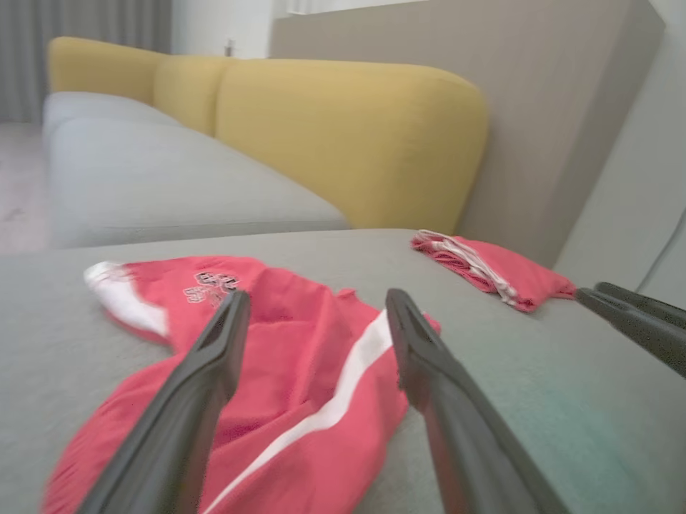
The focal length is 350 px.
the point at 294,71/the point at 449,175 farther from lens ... The point at 294,71
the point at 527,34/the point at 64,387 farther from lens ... The point at 527,34
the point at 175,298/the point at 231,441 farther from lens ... The point at 175,298
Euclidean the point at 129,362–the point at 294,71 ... 109.3 cm
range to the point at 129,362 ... 20.8 cm
